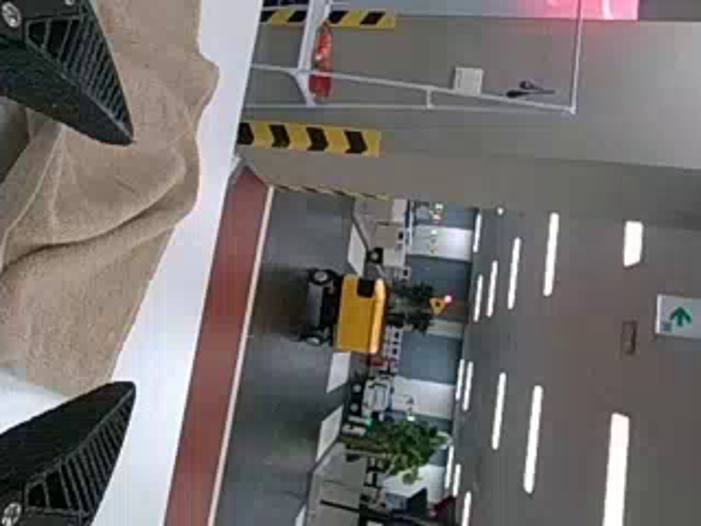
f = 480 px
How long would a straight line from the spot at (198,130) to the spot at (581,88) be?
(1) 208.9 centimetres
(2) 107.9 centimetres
(1)
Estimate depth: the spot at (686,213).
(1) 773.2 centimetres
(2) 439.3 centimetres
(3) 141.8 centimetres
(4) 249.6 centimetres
(4)
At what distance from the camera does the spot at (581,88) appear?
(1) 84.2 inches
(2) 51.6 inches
(1)
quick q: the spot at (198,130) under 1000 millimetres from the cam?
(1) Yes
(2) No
(1)
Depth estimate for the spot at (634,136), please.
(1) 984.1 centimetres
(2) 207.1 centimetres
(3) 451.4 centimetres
(2)
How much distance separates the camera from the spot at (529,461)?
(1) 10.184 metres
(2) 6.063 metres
(2)
